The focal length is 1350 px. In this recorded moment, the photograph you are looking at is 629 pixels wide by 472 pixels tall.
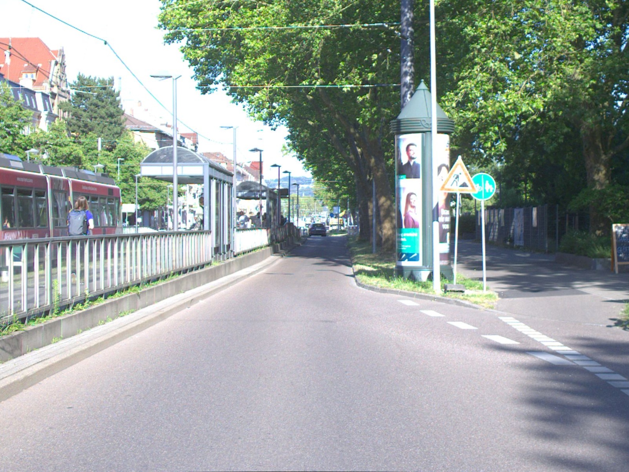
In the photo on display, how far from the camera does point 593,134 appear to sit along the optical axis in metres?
43.9

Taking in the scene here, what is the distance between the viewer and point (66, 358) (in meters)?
15.0

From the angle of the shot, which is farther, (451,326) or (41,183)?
(41,183)

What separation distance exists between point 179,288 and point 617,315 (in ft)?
27.1

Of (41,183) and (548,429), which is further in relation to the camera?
(41,183)

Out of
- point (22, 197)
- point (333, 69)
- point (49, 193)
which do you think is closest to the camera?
point (22, 197)

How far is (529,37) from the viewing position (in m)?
39.2

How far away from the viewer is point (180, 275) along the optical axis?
27066 millimetres

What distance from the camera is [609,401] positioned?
12.7 m

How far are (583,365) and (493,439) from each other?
6.08m

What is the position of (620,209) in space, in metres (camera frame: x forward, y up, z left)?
(40.73, 0.81, -9.24)

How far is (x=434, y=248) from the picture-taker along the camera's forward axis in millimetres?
35284

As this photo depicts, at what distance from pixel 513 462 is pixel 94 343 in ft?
28.3

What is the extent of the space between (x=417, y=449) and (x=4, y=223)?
27.1 metres

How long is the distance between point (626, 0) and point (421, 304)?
18.3 meters

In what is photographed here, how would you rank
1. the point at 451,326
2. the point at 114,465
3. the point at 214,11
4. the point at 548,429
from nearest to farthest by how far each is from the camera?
the point at 114,465 → the point at 548,429 → the point at 451,326 → the point at 214,11

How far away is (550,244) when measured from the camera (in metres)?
58.2

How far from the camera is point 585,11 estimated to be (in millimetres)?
41915

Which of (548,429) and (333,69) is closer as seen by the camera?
(548,429)

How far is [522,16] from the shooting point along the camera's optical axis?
3951cm

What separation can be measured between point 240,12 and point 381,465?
44.9 metres

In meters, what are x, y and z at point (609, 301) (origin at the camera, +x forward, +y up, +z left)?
(28.01, -1.34, -6.11)

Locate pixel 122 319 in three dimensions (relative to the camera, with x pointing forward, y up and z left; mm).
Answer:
(19387, -1203, 2771)
